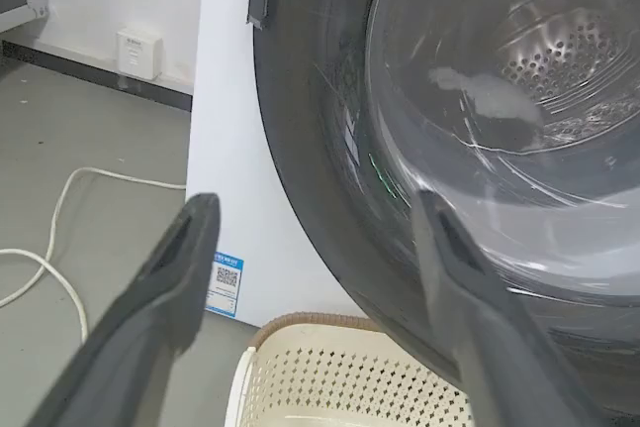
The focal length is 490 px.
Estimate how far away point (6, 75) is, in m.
1.138
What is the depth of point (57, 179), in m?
0.868
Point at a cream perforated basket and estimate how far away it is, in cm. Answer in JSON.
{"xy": [348, 424], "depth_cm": 58.5}
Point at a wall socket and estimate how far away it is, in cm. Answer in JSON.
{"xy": [137, 41], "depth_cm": 107.6}
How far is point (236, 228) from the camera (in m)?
0.565
